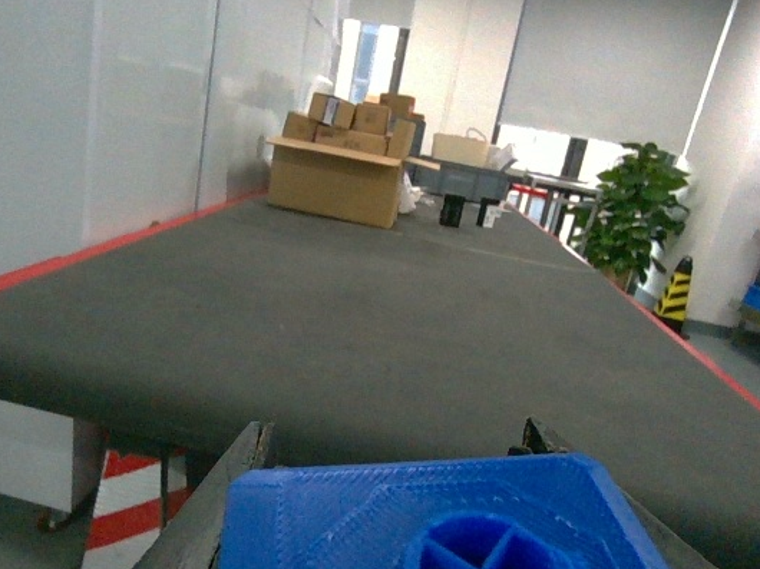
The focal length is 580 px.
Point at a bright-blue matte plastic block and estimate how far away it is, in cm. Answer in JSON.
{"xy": [525, 541], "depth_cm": 6.3}
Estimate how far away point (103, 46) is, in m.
1.13
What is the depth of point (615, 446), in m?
0.76
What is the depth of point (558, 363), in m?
1.02
